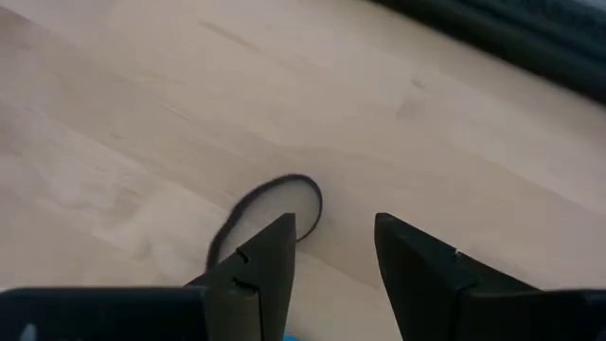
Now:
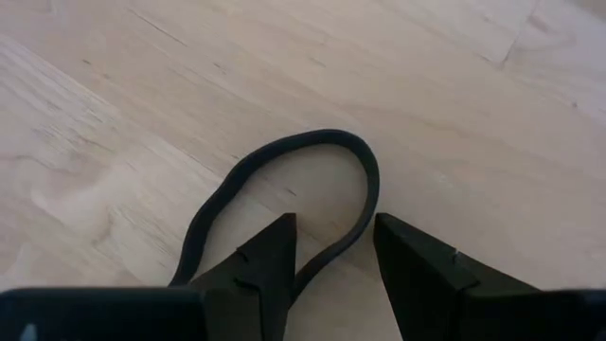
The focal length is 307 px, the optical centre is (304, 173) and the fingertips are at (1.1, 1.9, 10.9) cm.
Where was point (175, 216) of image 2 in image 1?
[197, 239]
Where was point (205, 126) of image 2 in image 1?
[210, 174]
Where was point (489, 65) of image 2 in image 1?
[392, 115]
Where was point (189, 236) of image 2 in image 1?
[209, 251]
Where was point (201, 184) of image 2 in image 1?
[211, 215]
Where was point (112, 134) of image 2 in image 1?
[142, 185]
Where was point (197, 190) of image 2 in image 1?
[209, 220]
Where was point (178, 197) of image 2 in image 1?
[196, 225]
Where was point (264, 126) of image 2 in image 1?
[252, 172]
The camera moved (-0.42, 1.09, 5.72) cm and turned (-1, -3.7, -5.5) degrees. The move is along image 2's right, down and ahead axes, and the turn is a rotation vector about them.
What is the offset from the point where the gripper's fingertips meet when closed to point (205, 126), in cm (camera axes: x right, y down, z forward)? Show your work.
Same point in image 1: (210, 174)
Lens distortion: small
With the camera's turn undone = (210, 174) rotated by (1, 3.7, 5.5) degrees = (232, 161)
Parallax in y = 161 - 126 = 35 px
Pixels from centre = 161 - 173 = -12 px
Depth = (focal length * move down - pixels from centre * move ahead) / parallax = (307 * 1.09 - (-12) * 5.72) / 35 = (334.63 - (-68.64)) / 35 = 403.27 / 35 = 11.5 cm
Right of the camera = (x - centre x) * depth / focal length = (205 - 304) * 11.5 / 307 = -3.7 cm
Down from the camera = (y - centre y) * depth / focal length = (126 - 173) * 11.5 / 307 = -1.8 cm
Offset = (right, down, depth) - fingertips = (-3.7, -1.8, 11.5) - (1.1, 1.9, 10.9) = (-4.8, -3.7, 0.6) cm
Is that point where the fingertips would close? no
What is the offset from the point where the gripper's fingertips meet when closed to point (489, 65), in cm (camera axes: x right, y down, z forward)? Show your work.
Same point in image 1: (392, 115)
Lens distortion: small
With the camera's turn undone = (392, 115) rotated by (1, 3.7, 5.5) degrees = (420, 118)
Parallax in x = 420 - 489 = -69 px
Pixels from centre = 420 - 304 = 116 px
Depth = (focal length * move right - pixels from centre * move ahead) / parallax = (307 * (-0.42) - 116 * 5.72) / (-69) = (-128.94 - 663.52) / (-69) = -792.46 / (-69) = 11.5 cm
Right of the camera = (x - centre x) * depth / focal length = (489 - 304) * 11.5 / 307 = 6.9 cm
Down from the camera = (y - centre y) * depth / focal length = (65 - 173) * 11.5 / 307 = -4.0 cm
Offset = (right, down, depth) - fingertips = (6.9, -4.0, 11.5) - (1.1, 1.9, 10.9) = (5.8, -5.9, 0.6) cm
Is that point where the fingertips would close? no
